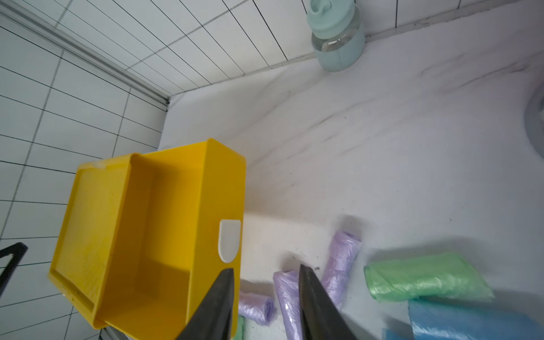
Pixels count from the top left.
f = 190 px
With respect to the gripper tips, the lateral displacement of the blue roll at (439, 321) is 18.6 centimeters right.
Along the gripper's pointing direction, the blue roll at (439, 321) lies ahead of the fingertips by 5.4 centimeters.
The side offset from the fingertips to the green roll at (441, 275) works out to 19.2 centimeters right.
The green roll at (441, 275) appears at a camera distance of 21.0 centimeters.
